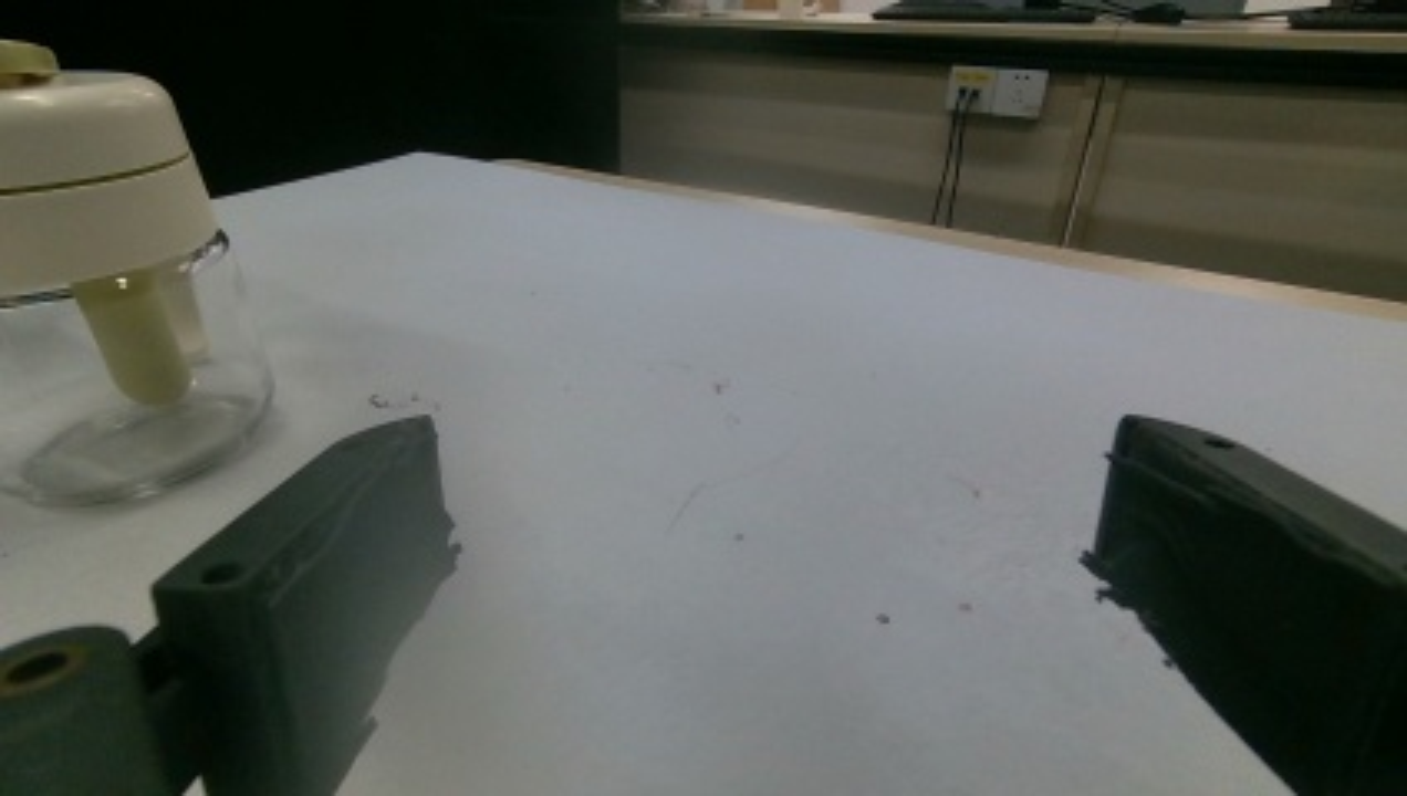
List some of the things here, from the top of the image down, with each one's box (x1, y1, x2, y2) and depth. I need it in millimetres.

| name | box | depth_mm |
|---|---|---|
| white power outlet | [946, 66, 999, 113] | 1343 |
| white power outlet | [989, 70, 1049, 119] | 1320 |

